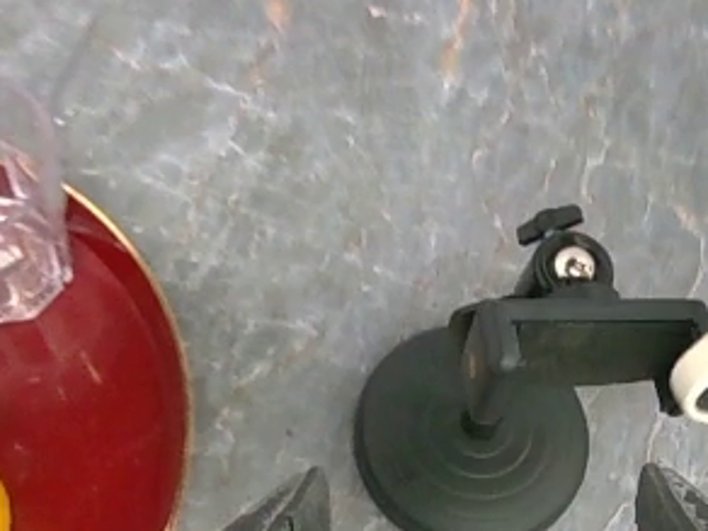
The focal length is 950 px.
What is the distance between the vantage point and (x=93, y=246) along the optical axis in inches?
18.71

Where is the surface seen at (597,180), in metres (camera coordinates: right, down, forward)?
(0.137, -0.048, 0.529)

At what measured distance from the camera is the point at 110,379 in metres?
0.45

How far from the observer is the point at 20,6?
549 mm

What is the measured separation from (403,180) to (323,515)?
0.39 metres

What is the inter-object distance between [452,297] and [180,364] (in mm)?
141

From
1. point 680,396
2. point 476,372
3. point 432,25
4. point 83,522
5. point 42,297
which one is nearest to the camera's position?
point 680,396

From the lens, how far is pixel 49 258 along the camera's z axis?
1.457 ft

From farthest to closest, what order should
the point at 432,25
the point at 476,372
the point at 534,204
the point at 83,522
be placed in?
the point at 432,25 > the point at 534,204 > the point at 83,522 > the point at 476,372

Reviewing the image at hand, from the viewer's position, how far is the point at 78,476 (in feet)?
1.40

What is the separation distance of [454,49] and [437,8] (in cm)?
3.1

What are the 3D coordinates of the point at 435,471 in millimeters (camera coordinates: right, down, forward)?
(37, 93, 424)

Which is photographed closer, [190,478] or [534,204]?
[190,478]

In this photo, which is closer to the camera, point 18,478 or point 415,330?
point 18,478

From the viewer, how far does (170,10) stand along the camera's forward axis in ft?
1.83

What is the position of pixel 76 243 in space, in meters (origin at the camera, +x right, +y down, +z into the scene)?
(-0.131, -0.009, 0.481)

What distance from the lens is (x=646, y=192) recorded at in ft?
1.73

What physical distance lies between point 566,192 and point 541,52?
0.318 feet

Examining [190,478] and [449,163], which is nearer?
[190,478]

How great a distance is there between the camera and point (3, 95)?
428 mm

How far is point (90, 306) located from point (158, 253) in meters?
0.04

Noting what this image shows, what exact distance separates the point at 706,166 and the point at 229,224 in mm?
273

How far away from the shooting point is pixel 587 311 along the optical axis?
0.885ft
